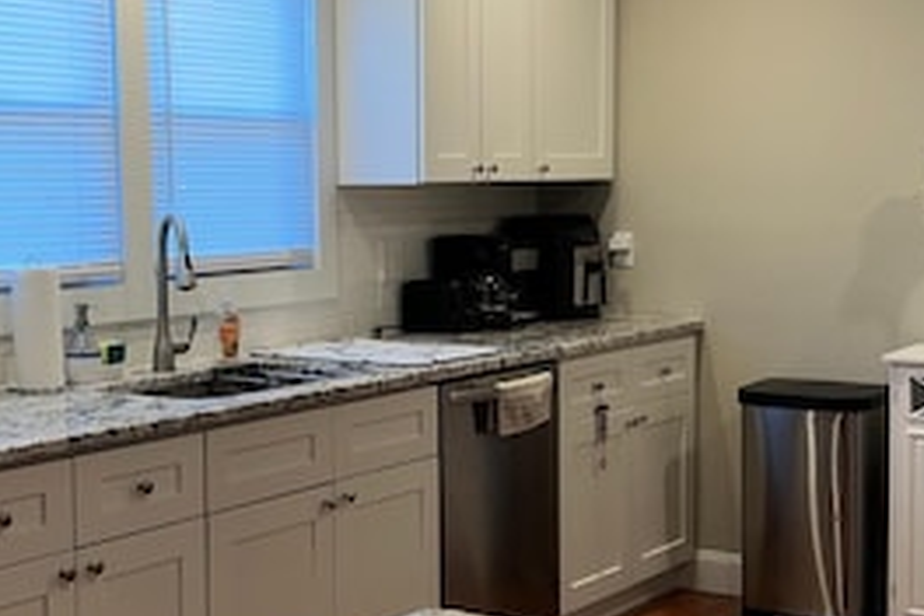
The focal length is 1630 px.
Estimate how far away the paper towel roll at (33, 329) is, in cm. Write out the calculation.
Opposite edges: (35, 268), (40, 392)
Physical size ≈ 29.1 cm
Size in pixels = √((40 − 35)² + (392 − 268)²) = 124 px
Distance = focal length × physical size / size in pixels = 1630 × 29.1 / 124 = 382.5 cm
